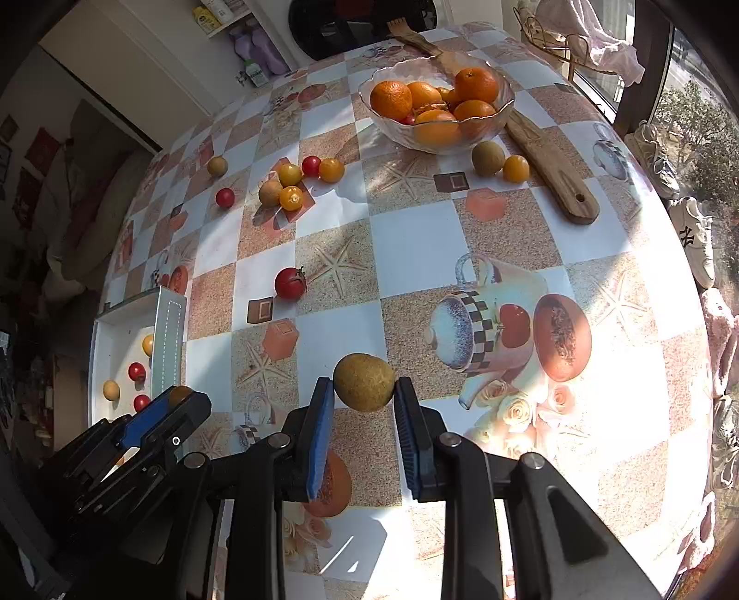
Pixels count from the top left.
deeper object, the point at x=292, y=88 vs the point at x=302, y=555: point at x=292, y=88
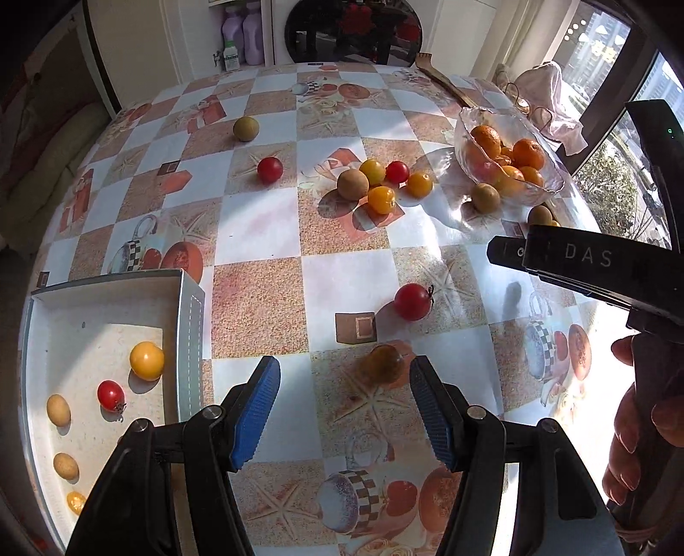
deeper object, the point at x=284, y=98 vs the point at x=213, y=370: point at x=284, y=98
